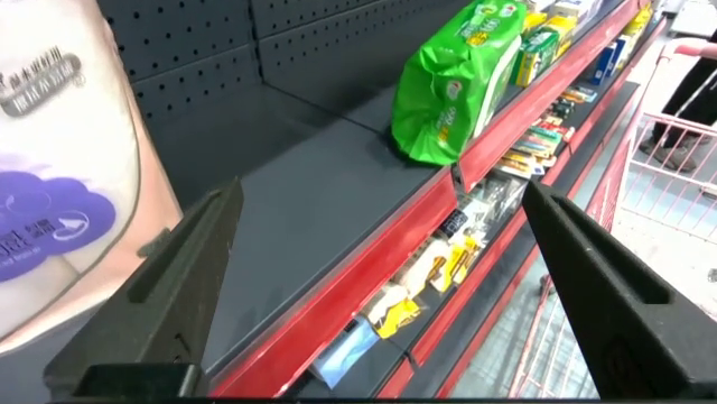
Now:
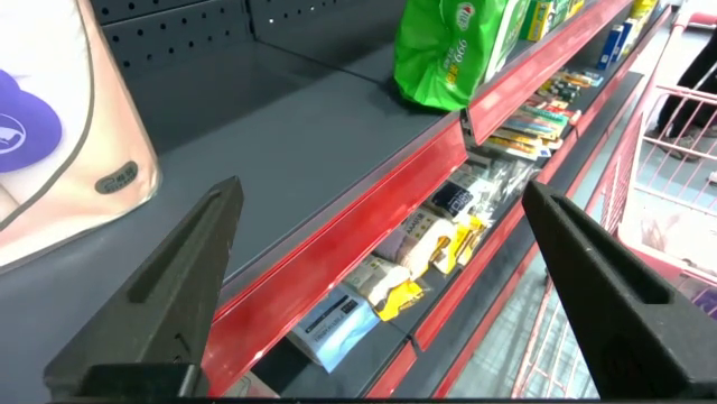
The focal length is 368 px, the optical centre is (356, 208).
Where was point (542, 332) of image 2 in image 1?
[537, 342]
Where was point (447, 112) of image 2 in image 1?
[440, 167]
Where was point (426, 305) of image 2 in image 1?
[423, 322]
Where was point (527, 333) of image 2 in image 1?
[521, 343]
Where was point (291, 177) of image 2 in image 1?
[301, 234]
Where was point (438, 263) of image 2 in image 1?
[434, 281]
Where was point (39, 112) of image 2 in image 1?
[100, 205]
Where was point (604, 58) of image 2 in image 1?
[598, 74]
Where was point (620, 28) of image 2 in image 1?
[613, 45]
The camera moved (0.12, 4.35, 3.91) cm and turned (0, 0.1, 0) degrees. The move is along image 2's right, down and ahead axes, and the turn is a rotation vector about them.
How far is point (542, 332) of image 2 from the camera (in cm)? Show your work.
Same point in image 1: (537, 342)
Lens distortion: small
With the camera's turn undone = (537, 342) rotated by (0, -0.1, 0) degrees = (536, 342)
Parallax in y = 342 - 332 = 10 px
Pixels from centre = 342 - 208 = 134 px
Depth = (focal length * move down - pixels from centre * move ahead) / parallax = (368 * 4.35 - 134 * 3.91) / 10 = (1600.8 - 523.94) / 10 = 1076.86 / 10 = 107.7 cm
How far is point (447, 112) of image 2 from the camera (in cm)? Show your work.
Same point in image 1: (440, 167)
Lens distortion: small
With the camera's turn undone = (440, 167) rotated by (0, -0.1, 0) degrees = (439, 167)
Parallax in y = 167 - 112 = 55 px
Pixels from centre = 167 - 208 = -41 px
Depth = (focal length * move down - pixels from centre * move ahead) / parallax = (368 * 4.35 - (-41) * 3.91) / 55 = (1600.8 - (-160.31)) / 55 = 1761.11 / 55 = 32.0 cm
